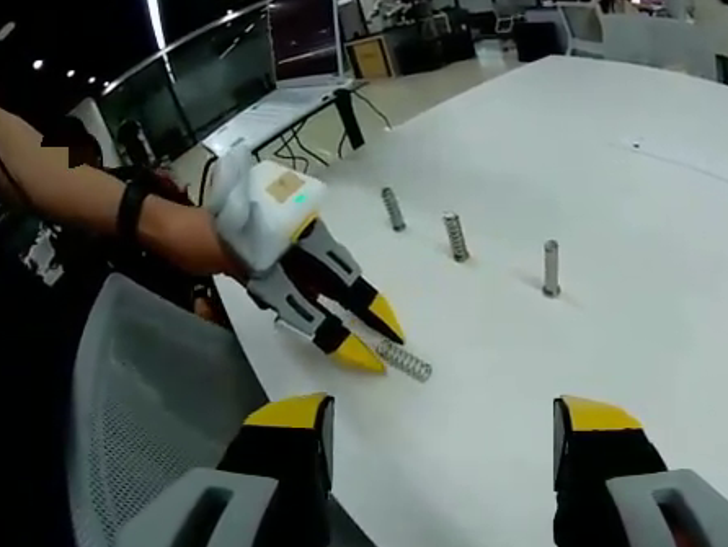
Prompt: Estimate the distance between the camera and the loose spring @ (x=403, y=361). Use inches.
Response: about 11.4 inches

Prompt: How far off is point (x=472, y=49) from whoever took this picture? Use inches.
Response: about 168.2 inches

Prompt: When you look at this picture and think about how far things are from the camera, which would you say is nearer, point (x=226, y=283) or point (x=528, y=286)?
Response: point (x=528, y=286)

Prompt: Is it more than 300 inches from the camera to point (x=408, y=74)?
Response: no

Prompt: What's the difference between how far point (x=278, y=23) is and how far point (x=606, y=289) is from the camera? Use inches.
Response: about 15.2 inches

Prompt: How far off is point (x=319, y=330) from whoever took this picture? Use inches.
Response: about 10.5 inches

